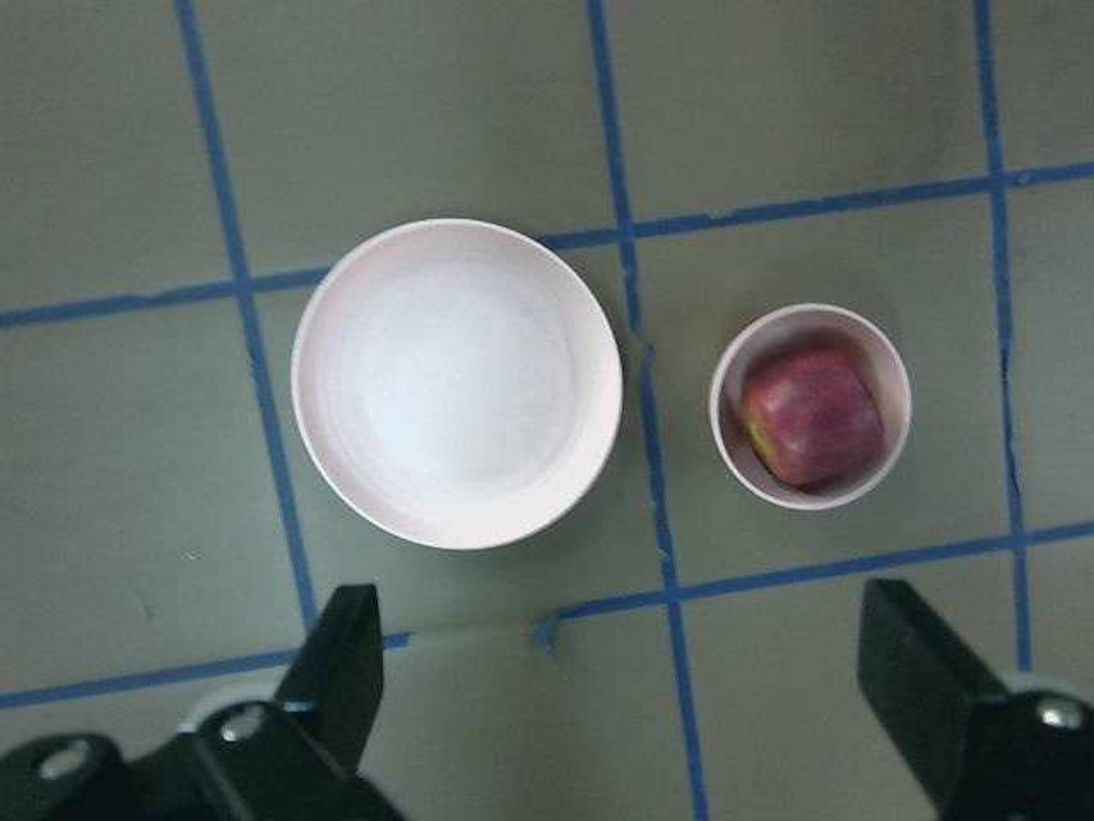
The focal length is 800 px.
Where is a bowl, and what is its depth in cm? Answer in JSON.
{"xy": [735, 447], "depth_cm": 48.5}
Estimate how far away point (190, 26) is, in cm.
46.5
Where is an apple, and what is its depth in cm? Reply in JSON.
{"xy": [814, 416], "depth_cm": 45.1}
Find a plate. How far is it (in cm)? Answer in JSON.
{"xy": [453, 383], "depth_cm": 49.9}
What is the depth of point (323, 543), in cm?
51.4
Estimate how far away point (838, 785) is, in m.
0.56
